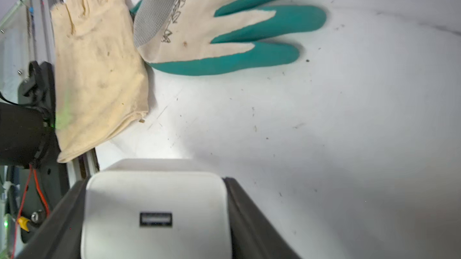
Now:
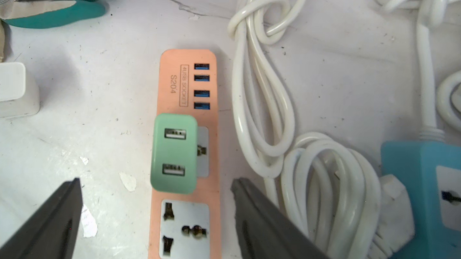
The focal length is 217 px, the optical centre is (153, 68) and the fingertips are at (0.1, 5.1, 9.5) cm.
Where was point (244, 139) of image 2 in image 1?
out of view
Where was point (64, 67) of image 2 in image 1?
[228, 138]
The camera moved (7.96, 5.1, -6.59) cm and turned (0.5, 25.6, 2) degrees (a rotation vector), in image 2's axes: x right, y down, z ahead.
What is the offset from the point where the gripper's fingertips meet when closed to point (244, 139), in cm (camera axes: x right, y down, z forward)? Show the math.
Match in image 1: out of view, so can't triangulate
Depth by eye: about 14.5 cm
Right of the camera: about 6.1 cm
Down from the camera: about 4.4 cm
Offset = (right, down, depth) - fingertips = (6.1, 4.4, 14.5) - (0.1, 5.1, 9.5) = (6.0, -0.7, 5.0) cm
Between the fingers? no
